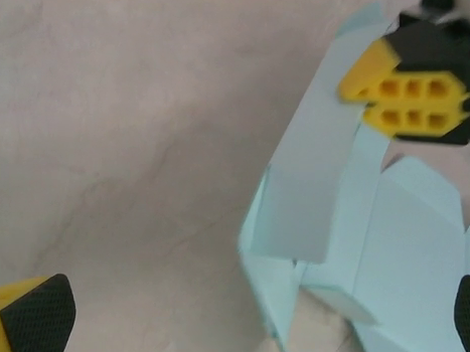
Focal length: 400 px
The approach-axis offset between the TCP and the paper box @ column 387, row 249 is 17.9 centimetres.
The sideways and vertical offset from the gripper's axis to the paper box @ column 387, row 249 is 10.1 centimetres to the right and 13.8 centimetres down.
